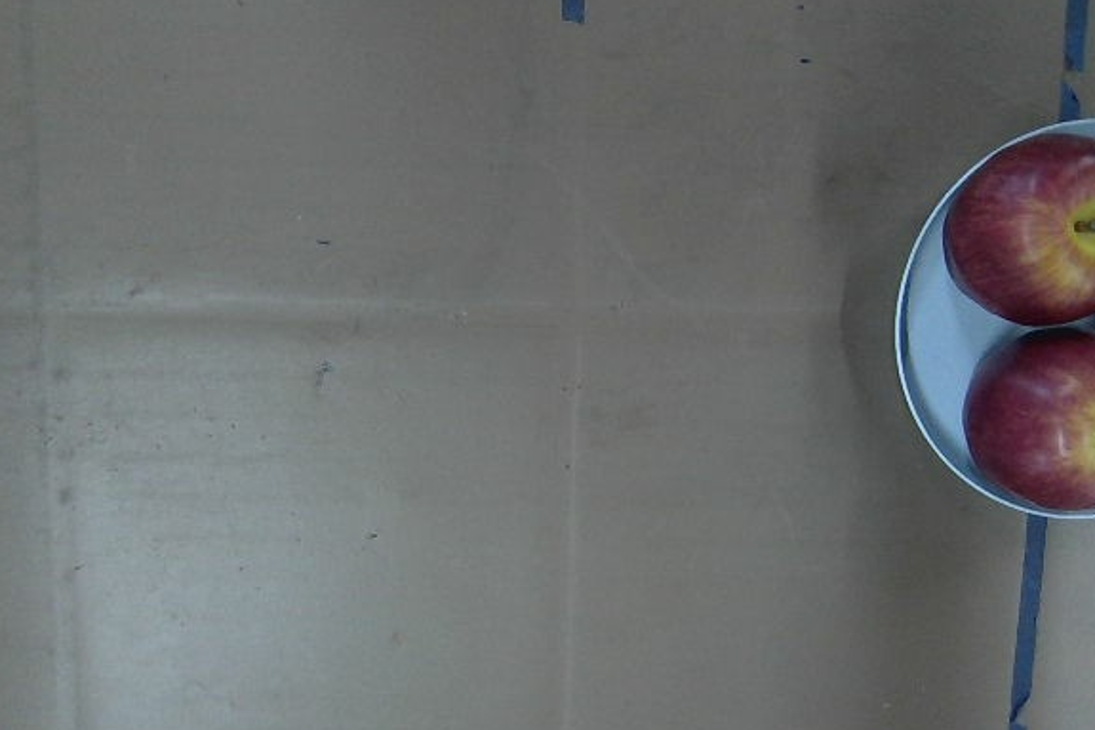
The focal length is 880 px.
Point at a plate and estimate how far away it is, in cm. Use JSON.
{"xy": [945, 334], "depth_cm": 41.7}
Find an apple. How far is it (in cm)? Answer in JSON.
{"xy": [1044, 222], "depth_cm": 35.1}
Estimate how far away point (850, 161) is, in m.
0.41
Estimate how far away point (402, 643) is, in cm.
43.7
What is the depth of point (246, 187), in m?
0.41
